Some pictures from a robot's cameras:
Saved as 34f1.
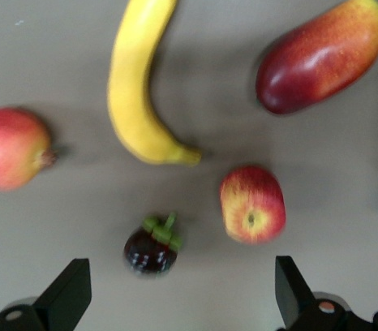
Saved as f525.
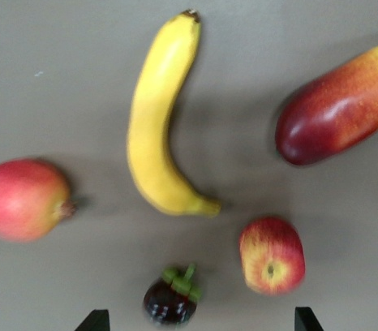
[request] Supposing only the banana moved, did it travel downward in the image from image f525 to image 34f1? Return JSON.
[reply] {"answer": "no"}
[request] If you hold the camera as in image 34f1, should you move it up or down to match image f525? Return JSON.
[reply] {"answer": "up"}
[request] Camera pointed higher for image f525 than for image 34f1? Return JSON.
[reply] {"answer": "yes"}
